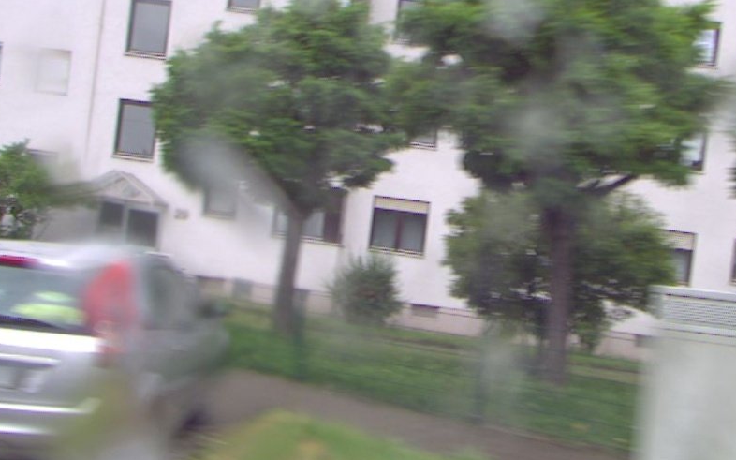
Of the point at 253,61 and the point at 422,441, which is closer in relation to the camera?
the point at 422,441

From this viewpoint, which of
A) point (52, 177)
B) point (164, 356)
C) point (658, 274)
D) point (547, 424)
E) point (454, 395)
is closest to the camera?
point (164, 356)

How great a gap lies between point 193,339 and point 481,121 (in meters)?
3.98

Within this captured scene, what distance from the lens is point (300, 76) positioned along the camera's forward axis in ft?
43.3

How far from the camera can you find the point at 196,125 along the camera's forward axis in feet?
41.1

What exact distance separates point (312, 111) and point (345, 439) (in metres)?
6.51

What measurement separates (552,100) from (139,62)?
62.5ft

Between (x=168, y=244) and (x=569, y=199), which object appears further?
(x=168, y=244)

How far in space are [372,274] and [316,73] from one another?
10843 mm

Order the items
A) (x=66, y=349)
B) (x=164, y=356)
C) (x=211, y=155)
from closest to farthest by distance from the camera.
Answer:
(x=66, y=349) < (x=164, y=356) < (x=211, y=155)

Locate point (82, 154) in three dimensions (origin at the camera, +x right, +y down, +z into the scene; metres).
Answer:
(-7.82, -1.96, 26.45)

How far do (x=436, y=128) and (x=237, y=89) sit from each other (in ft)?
9.05

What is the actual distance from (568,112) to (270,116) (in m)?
4.70

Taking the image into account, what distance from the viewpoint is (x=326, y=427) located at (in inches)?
304

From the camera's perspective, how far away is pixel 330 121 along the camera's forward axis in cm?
1317

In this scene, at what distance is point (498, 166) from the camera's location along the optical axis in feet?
32.3

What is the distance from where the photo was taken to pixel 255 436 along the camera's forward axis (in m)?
7.53

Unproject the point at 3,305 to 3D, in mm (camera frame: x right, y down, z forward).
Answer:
(-2018, 415, 5301)

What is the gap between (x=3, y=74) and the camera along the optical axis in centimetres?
2691

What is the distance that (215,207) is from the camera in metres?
26.3

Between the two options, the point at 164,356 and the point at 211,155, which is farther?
the point at 211,155

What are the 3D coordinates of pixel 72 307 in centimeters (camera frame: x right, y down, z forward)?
(-170, 44, 547)

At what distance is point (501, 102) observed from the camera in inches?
372
